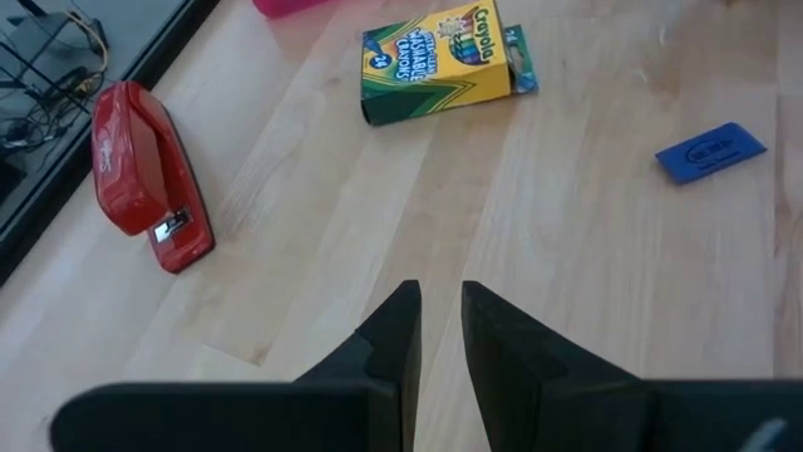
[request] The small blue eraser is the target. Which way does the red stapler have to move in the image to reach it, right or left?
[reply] right
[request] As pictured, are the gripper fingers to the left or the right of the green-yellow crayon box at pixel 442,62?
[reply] left
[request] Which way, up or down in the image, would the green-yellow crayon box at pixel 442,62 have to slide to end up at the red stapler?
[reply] down
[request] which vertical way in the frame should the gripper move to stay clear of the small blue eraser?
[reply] down
